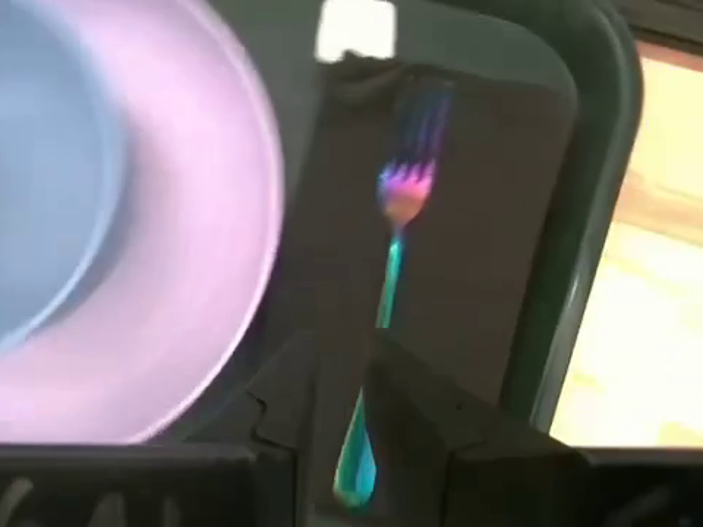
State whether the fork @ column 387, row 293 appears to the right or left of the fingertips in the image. Right.
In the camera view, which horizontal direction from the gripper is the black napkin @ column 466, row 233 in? Right.
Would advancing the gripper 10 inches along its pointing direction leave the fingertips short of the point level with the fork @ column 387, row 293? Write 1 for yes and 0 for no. 0
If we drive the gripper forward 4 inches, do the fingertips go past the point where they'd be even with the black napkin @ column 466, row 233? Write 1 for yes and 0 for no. 0
